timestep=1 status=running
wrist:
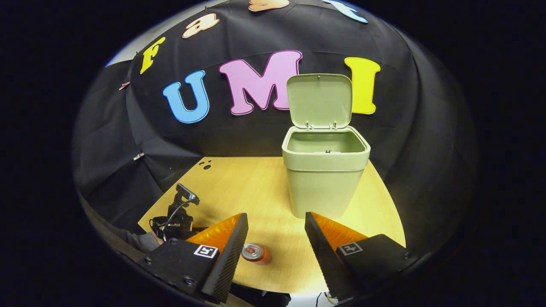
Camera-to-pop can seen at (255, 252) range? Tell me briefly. 0.220 m, roughly.
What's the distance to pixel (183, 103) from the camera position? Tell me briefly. Close to 0.550 m.
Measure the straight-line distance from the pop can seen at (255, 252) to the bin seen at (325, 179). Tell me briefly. ~0.237 m
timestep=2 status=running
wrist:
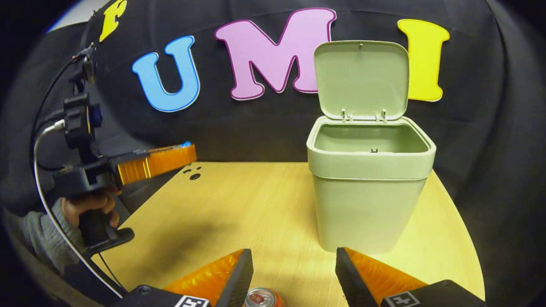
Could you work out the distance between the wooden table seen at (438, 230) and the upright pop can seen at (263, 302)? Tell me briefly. That's roughly 0.431 m.
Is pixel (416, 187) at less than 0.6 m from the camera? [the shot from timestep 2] Yep.
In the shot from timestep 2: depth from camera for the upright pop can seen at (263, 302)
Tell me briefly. Roughly 0.201 m from the viewpoint.
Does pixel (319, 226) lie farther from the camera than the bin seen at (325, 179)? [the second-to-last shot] Nope.
